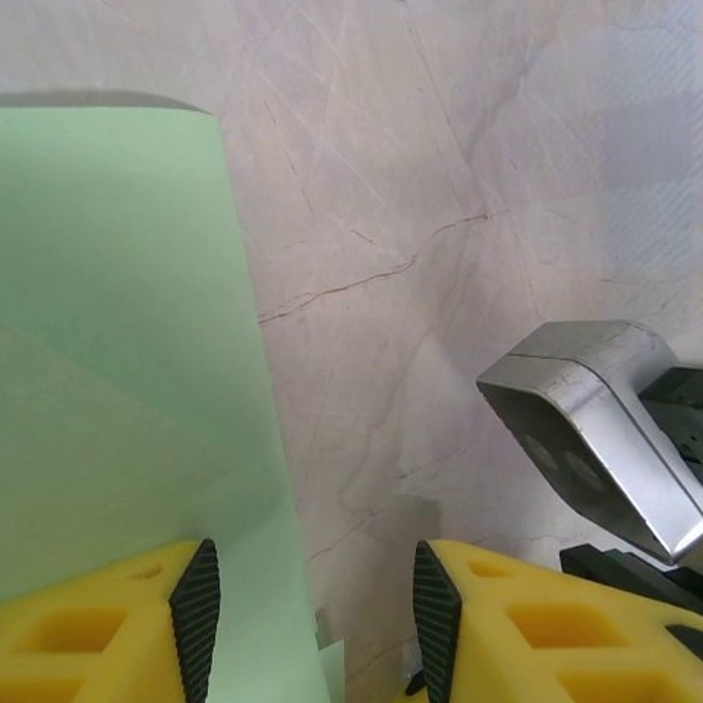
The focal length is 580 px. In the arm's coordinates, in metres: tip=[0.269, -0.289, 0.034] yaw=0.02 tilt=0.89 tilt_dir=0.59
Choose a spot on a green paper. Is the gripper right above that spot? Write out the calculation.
Green paper: at (65, 413)
Going straight down, the gripper lands at: (244, 544)
Error right in the image ≈ -0.032 m
Error up in the image ≈ 0.028 m
Image right, in the arm's axes = (cos(yaw), sin(yaw)) = (cos(0.02), sin(0.02)) = (1.000, 0.020)
Image up, in the arm's axes = (-sin(yaw), cos(yaw)) = (-0.020, 1.000)
Move = error right × image right + error up × image up = -0.032 × (1.000, 0.020) + 0.028 × (-0.020, 1.000) = (-0.033, 0.027) m
Target = tip + move = (0.269, -0.289) + (-0.033, 0.027) = (0.236, -0.262) m
Distance to move = √((-0.033)² + 0.027²) = 0.043 m
Lined up (within 0.02 m)? 0.043 ≥ 0.02, so no
